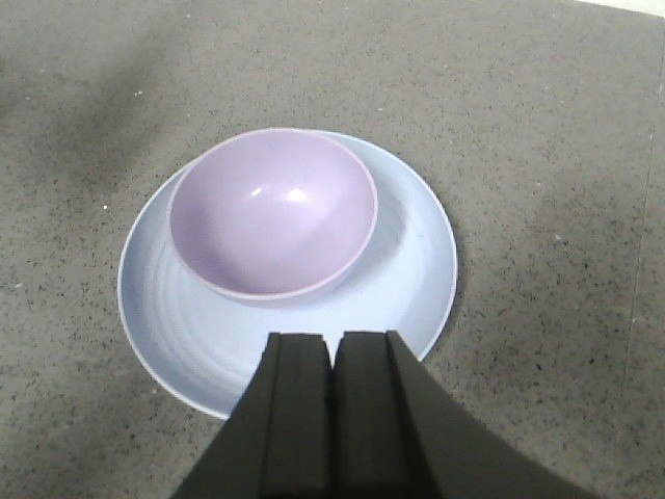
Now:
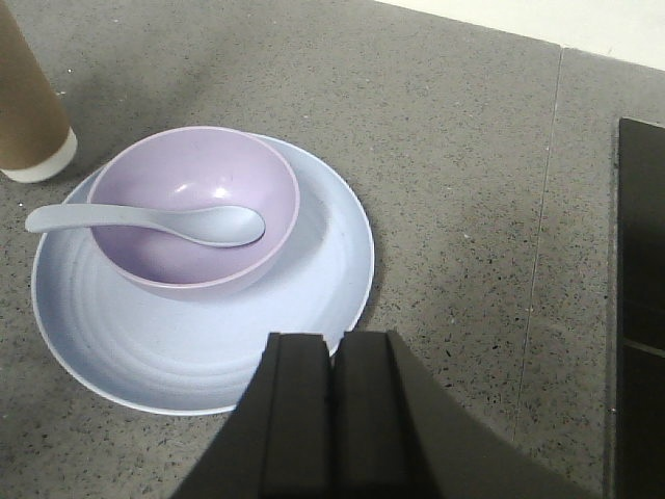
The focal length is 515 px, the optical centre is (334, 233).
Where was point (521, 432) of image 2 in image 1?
[621, 457]
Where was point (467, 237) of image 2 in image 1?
[559, 238]
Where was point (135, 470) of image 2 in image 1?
hidden
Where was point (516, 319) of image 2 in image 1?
[616, 331]
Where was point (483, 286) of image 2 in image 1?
[578, 293]
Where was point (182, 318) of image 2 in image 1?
[260, 323]
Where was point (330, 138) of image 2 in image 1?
[407, 131]
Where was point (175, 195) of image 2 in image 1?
[250, 199]
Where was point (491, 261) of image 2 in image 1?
[587, 265]
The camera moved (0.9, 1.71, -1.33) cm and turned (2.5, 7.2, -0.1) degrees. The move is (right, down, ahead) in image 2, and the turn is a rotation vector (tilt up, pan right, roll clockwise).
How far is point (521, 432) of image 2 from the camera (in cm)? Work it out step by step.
In image 1: (621, 457)
Lens distortion: small
With the camera's turn undone = (621, 457) rotated by (-2.5, -7.2, 0.1) degrees = (546, 470)
Disparity in y = 470 - 432 = 38 px
Pixels from centre = 470 - 233 = 237 px
Depth = (focal length * move down - pixels from centre * move ahead) / disparity = (515 * 1.71 - 237 * (-1.33)) / 38 = (880.65 - (-315.21)) / 38 = 1195.86 / 38 = 31.5 cm
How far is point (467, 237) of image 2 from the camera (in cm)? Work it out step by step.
In image 1: (559, 238)
Lens distortion: small
With the camera's turn undone = (559, 238) rotated by (-2.5, -7.2, 0.1) degrees = (486, 260)
Disparity in y = 260 - 237 = 23 px
Pixels from centre = 260 - 233 = 27 px
Depth = (focal length * move down - pixels from centre * move ahead) / disparity = (515 * 1.71 - 27 * (-1.33)) / 23 = (880.65 - (-35.91)) / 23 = 916.56 / 23 = 39.9 cm
